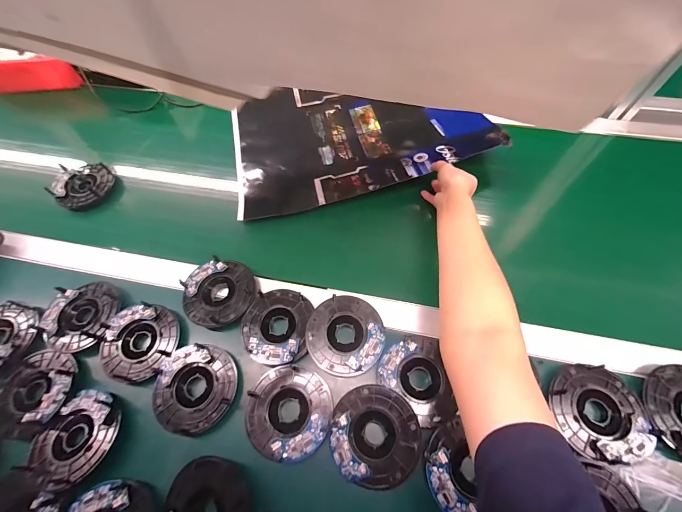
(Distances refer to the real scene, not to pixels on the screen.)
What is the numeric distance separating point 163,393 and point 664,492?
0.581 meters

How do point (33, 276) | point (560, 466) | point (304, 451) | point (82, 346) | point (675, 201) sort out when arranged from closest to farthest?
point (560, 466) → point (304, 451) → point (82, 346) → point (33, 276) → point (675, 201)

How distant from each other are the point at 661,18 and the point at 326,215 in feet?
1.356

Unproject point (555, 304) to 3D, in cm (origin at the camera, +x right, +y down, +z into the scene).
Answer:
(55.6, 12.6, 78.9)

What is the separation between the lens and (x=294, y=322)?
16.53 inches

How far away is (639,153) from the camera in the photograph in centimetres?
64.6

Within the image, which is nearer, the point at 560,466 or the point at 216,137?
the point at 560,466

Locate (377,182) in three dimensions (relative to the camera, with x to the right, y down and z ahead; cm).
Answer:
(6.2, -12.2, 51.0)

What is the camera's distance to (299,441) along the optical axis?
0.344 metres

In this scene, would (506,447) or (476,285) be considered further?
(476,285)

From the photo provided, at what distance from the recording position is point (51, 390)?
0.378 m

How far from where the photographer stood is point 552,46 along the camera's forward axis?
10.91 inches

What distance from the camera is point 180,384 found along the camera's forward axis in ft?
1.277

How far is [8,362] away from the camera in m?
0.407

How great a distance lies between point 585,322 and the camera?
721 millimetres

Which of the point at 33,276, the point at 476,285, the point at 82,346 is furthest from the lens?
the point at 33,276

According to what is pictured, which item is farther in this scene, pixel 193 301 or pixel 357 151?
pixel 357 151

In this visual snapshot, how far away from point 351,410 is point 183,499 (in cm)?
20.4

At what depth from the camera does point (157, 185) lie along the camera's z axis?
57.0cm

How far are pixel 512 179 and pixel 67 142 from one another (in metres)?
1.327

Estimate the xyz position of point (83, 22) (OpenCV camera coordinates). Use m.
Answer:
(-0.270, -0.245, 0.319)

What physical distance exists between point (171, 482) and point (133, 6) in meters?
0.521

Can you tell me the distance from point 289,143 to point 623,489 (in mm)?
681
